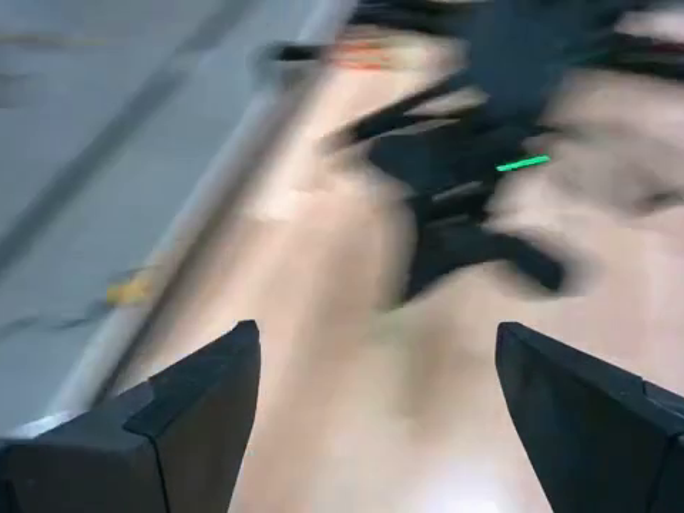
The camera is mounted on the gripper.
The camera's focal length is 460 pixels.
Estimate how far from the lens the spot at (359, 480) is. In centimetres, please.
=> 35.1 cm
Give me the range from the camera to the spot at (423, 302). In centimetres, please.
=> 43.8 cm
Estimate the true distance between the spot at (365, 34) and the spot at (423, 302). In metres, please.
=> 0.451 m
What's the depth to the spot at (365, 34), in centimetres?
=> 68.7 cm
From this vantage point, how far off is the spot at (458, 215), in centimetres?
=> 31.2 cm
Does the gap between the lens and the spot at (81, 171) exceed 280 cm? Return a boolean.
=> false
